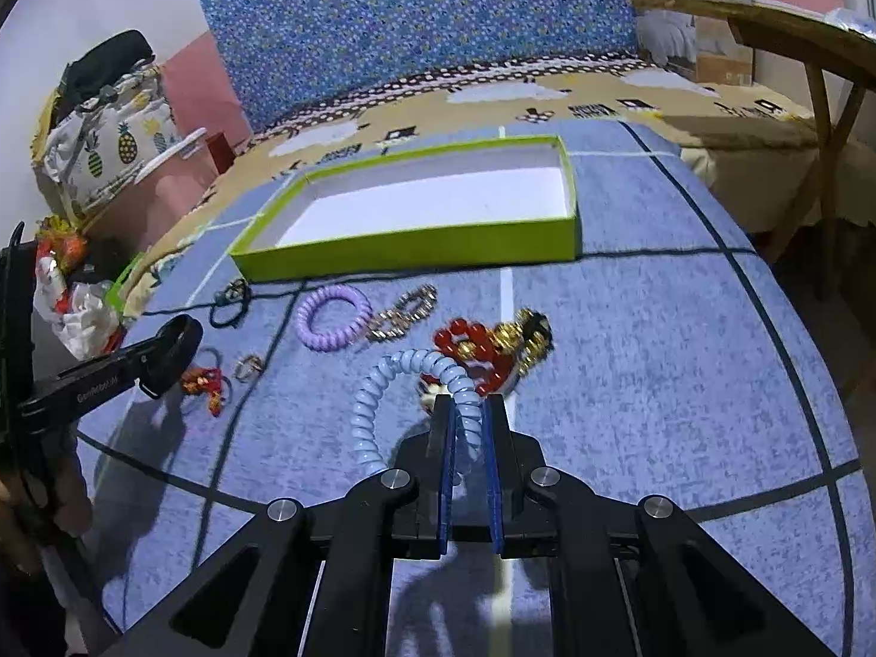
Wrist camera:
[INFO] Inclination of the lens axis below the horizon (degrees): 46 deg
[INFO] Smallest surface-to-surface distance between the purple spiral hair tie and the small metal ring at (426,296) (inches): 0.6 in
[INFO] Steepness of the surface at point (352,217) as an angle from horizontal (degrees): 0 deg
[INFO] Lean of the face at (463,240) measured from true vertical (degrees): 1 deg
